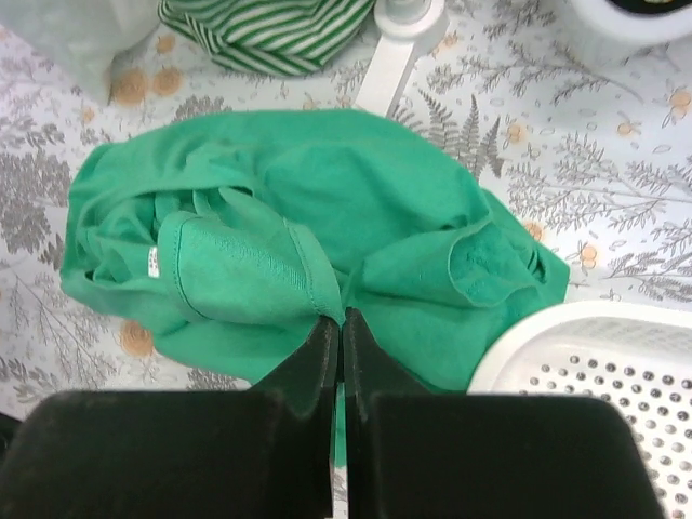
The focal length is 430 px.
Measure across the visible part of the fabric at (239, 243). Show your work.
Actual size ≈ 40.2 cm
Endpoints: (66, 237), (555, 256)
Size in pixels = √((555 − 66)² + (256 − 237)²) = 489 px
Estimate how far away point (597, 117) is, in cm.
31.8
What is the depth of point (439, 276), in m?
0.228
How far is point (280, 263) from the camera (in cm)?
14.9
